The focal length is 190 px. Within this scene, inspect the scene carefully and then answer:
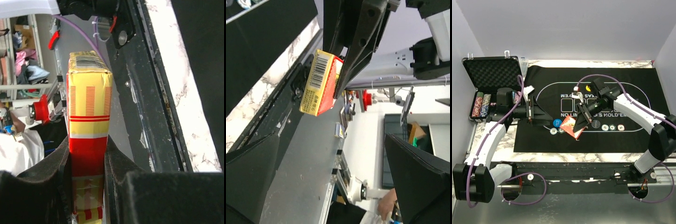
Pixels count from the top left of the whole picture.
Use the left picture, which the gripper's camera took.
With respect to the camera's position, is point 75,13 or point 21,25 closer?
point 75,13

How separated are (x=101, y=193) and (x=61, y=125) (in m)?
1.01

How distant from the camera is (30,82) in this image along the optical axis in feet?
6.25

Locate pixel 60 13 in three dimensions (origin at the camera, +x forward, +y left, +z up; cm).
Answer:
(38.0, 10.7, 20.4)

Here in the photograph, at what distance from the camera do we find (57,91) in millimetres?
901

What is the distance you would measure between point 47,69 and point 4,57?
0.49m

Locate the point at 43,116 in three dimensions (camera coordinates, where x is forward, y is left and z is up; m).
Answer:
(1.021, 0.383, -0.023)

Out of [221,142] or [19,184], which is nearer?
[19,184]

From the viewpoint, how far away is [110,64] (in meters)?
0.48

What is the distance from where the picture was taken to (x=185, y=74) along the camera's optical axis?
302mm

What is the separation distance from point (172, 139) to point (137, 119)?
0.10m

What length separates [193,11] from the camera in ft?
0.91

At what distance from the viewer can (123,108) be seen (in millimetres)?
452

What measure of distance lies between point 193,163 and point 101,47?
14.40 inches

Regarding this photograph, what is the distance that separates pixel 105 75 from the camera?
8.3 cm

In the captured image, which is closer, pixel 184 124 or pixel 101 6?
pixel 184 124

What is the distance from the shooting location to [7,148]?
879 millimetres
